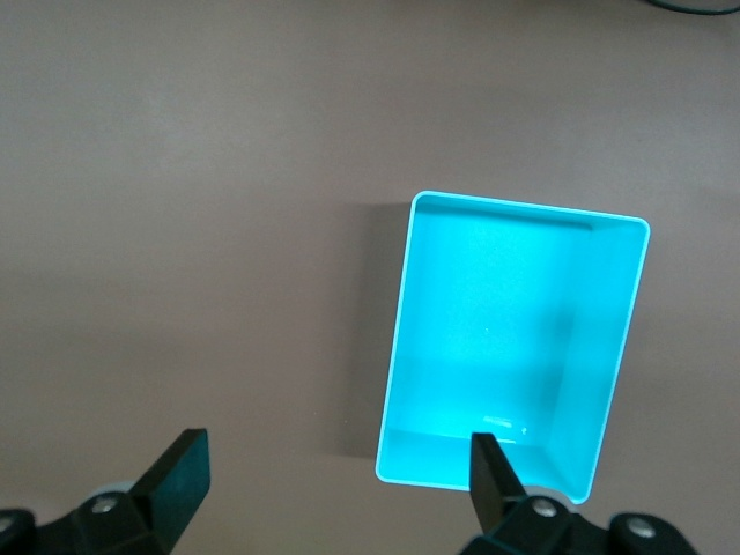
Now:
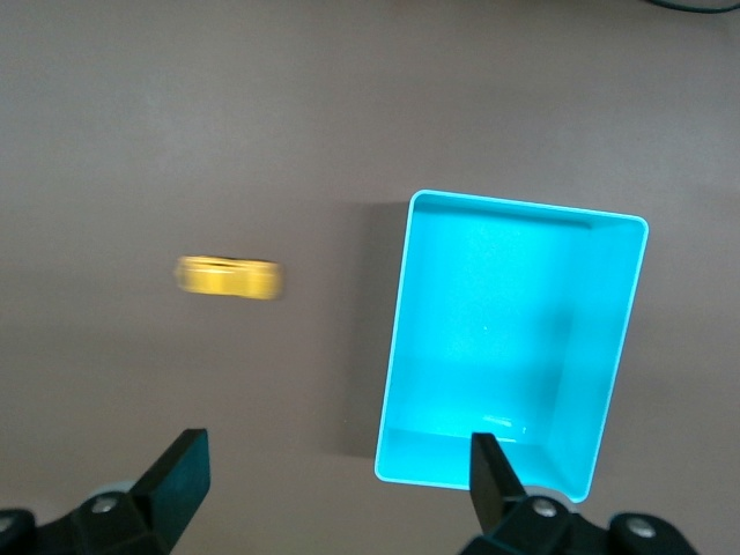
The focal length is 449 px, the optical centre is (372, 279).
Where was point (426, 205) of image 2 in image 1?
[427, 206]
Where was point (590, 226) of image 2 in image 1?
[591, 227]
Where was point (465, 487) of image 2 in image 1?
[465, 488]
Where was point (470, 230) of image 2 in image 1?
[471, 231]
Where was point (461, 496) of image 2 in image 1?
[461, 497]
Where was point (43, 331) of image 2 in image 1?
[44, 330]
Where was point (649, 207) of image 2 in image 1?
[650, 209]
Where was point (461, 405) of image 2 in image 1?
[462, 406]
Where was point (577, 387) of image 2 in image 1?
[578, 389]
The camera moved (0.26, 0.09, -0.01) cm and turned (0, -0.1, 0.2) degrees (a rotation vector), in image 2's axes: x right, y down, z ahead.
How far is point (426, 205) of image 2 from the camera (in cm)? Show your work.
Same point in image 1: (427, 206)
Lens distortion: small
Without the rotation = (427, 206) rotated by (0, 0.1, -0.2) degrees = (428, 206)
Shift in x = 428 − 426 = 2 px, too small to triangulate
Depth by eye ≈ 54.5 cm
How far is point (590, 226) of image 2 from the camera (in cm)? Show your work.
Same point in image 1: (591, 227)
Lens distortion: small
Without the rotation = (591, 227) rotated by (0, 0.1, -0.2) degrees = (592, 226)
Shift in x = 592 − 590 = 2 px, too small to triangulate
Depth by eye ≈ 53.6 cm
